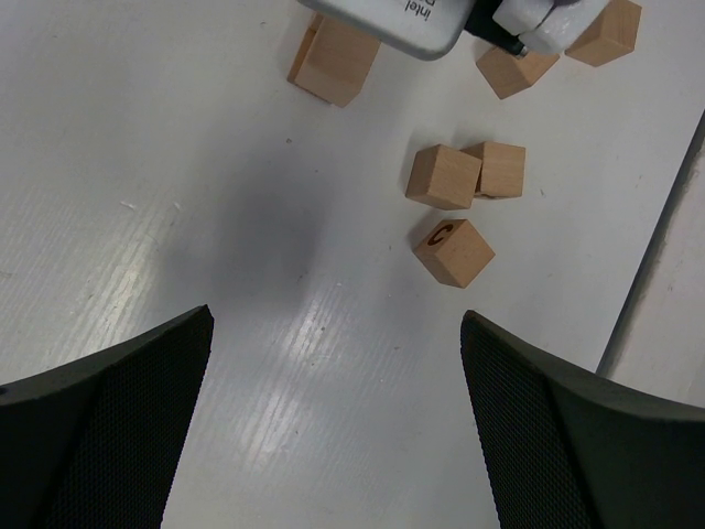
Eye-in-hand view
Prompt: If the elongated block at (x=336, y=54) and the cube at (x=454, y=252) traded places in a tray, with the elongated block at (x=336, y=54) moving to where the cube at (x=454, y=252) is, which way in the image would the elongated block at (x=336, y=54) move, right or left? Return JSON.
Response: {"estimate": "right"}

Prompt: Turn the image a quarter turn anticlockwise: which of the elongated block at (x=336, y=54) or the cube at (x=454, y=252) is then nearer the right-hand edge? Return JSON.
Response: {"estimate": "the cube"}

